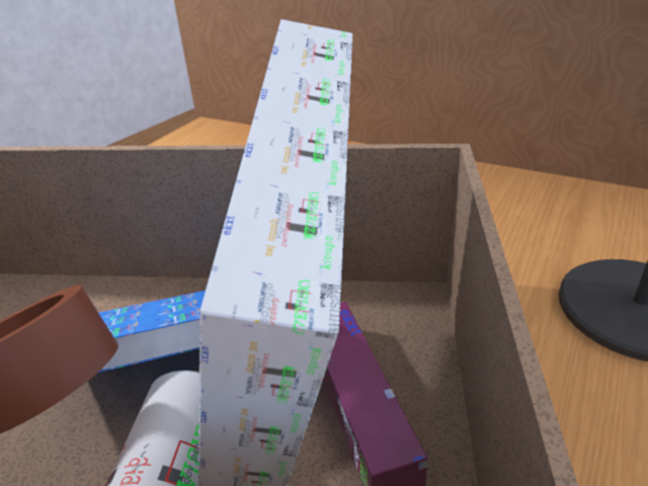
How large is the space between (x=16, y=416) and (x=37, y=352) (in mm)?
38

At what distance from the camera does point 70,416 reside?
480mm

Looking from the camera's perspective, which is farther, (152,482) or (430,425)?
(430,425)

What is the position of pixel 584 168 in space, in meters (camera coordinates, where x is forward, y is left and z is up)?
(0.797, -0.389, 0.111)

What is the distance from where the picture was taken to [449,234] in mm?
575

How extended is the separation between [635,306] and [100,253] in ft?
1.950

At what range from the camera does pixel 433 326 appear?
21.80 inches

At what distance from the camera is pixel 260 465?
11.81 inches

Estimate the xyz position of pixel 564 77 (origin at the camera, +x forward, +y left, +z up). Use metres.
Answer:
(0.746, -0.336, 0.231)

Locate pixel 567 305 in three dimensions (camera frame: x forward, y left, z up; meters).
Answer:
(0.556, -0.254, -0.065)

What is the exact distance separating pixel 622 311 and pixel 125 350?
47.6cm

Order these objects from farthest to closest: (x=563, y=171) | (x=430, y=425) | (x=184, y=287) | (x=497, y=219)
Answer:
(x=563, y=171) > (x=497, y=219) > (x=184, y=287) > (x=430, y=425)

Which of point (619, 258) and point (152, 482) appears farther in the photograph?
point (619, 258)

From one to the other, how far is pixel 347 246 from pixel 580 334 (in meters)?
0.255

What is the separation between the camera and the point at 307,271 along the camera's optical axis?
22.5cm

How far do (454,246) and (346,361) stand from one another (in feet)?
0.576

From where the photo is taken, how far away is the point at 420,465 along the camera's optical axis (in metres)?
0.391

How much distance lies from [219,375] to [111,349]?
155 millimetres

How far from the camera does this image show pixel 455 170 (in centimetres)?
53.3

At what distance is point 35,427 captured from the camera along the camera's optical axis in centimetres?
47.2

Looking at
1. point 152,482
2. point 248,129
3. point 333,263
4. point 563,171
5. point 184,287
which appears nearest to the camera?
point 333,263

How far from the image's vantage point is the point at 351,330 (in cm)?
50.3
